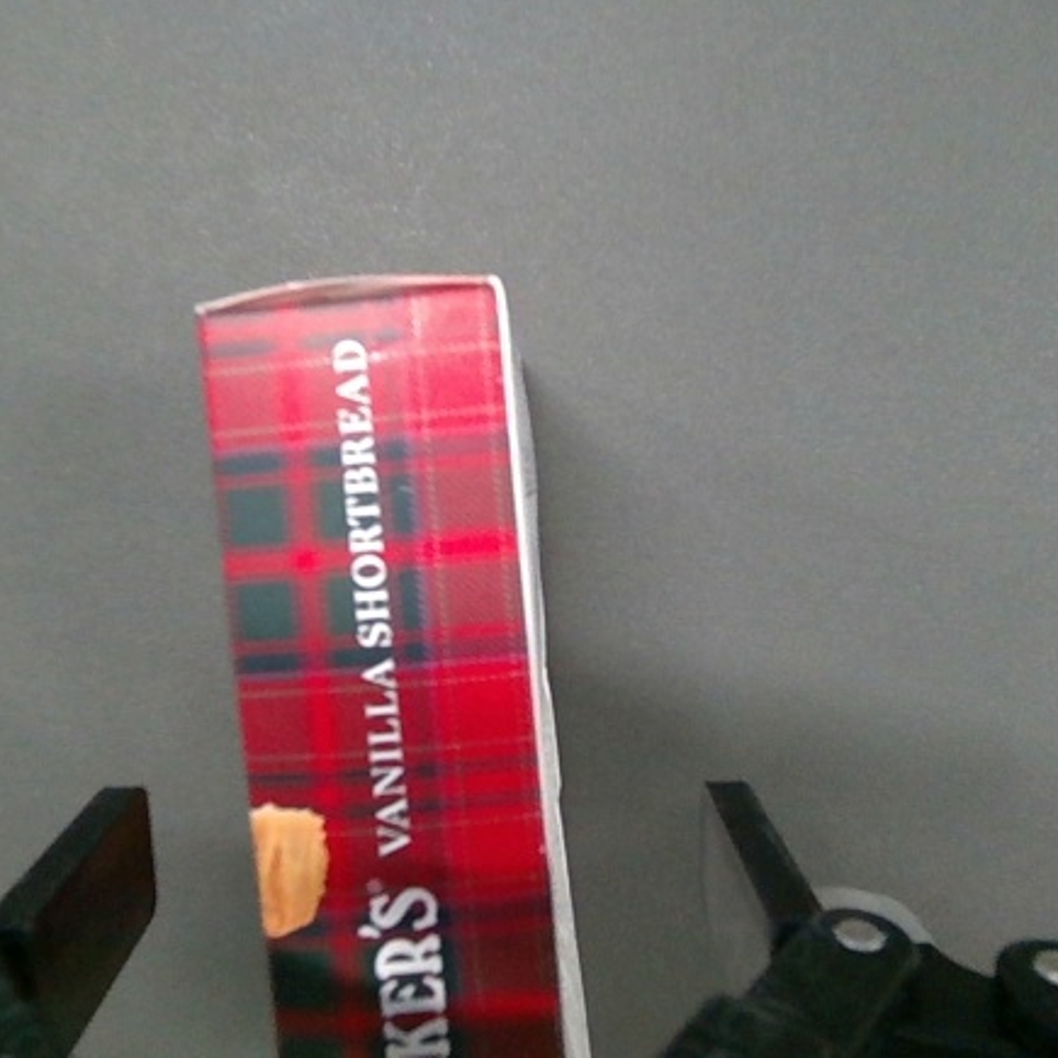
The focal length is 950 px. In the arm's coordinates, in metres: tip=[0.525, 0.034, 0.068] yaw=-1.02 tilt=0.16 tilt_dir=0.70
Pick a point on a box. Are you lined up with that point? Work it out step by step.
Box: at (373, 621)
Where the gripper would land: (418, 789)
Error right in the image ≈ 0.000 m
Error up in the image ≈ 0.036 m
Image right, in the arm's axes = (cos(yaw), sin(yaw)) = (cos(-1.02), sin(-1.02)) = (0.523, -0.852)
Image up, in the arm's axes = (-sin(yaw), cos(yaw)) = (0.852, 0.523)
Move = error right × image right + error up × image up = 0.000 × (0.523, -0.852) + 0.036 × (0.852, 0.523) = (0.031, 0.019) m
Goal = tip + move = (0.525, 0.034) + (0.031, 0.019) = (0.556, 0.053) m
Distance to move = √(0.031² + 0.019²) = 0.036 m
Lined up (within 0.02 m)? 0.036 ≥ 0.02, so no
